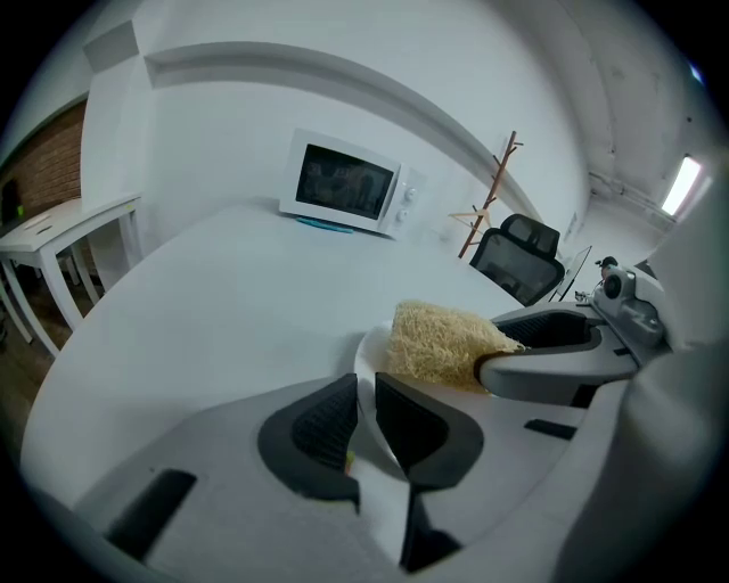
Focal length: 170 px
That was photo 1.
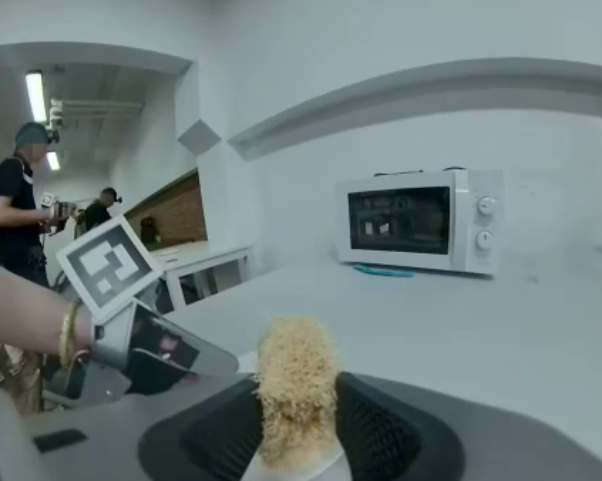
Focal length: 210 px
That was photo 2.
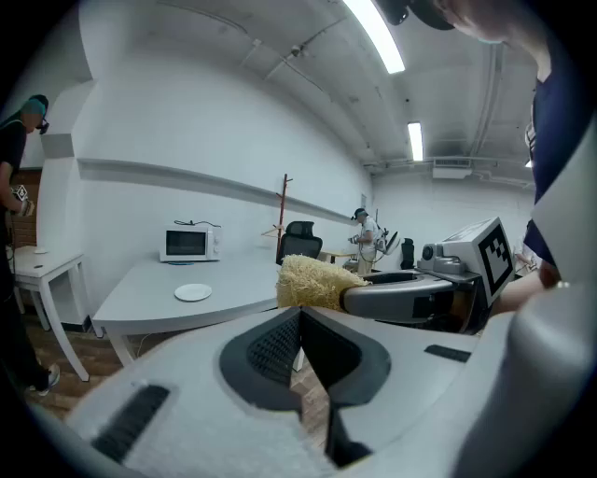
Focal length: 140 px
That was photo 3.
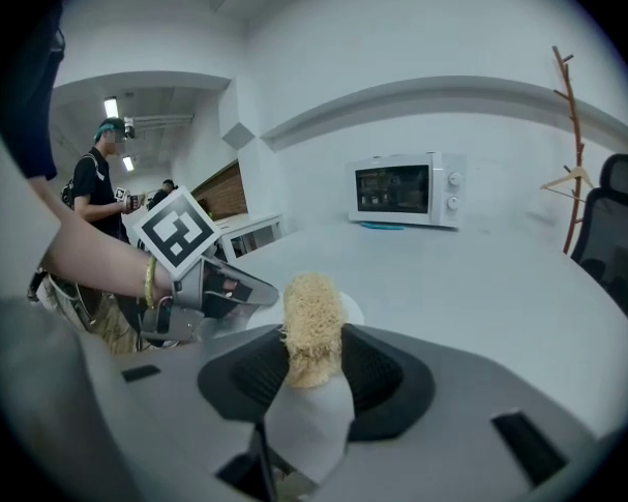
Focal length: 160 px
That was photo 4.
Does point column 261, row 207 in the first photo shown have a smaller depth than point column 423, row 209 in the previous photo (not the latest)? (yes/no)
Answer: yes
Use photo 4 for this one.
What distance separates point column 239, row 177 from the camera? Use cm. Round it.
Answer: 186 centimetres
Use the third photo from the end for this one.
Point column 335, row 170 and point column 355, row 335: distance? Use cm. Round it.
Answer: 101 centimetres
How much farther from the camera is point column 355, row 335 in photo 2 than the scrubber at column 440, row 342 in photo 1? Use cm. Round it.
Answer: 19 centimetres
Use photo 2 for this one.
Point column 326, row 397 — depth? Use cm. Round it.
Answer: 9 centimetres
